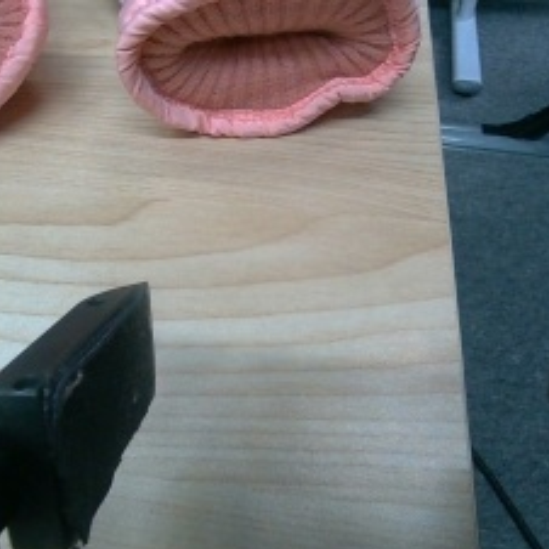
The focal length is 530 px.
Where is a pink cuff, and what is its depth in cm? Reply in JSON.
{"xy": [239, 66], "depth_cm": 17.5}
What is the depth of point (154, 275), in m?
0.149
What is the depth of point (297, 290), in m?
0.146
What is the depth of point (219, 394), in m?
0.126
